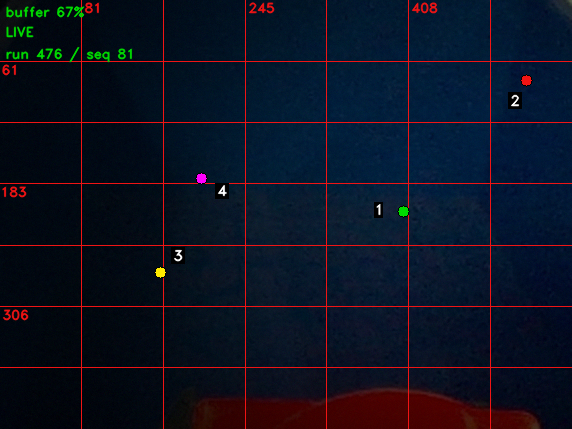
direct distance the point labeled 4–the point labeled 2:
249 millimeters
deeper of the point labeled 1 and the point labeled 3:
the point labeled 1
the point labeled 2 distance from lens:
581 millimeters
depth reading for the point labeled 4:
633 millimeters
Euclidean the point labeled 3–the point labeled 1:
200 millimeters
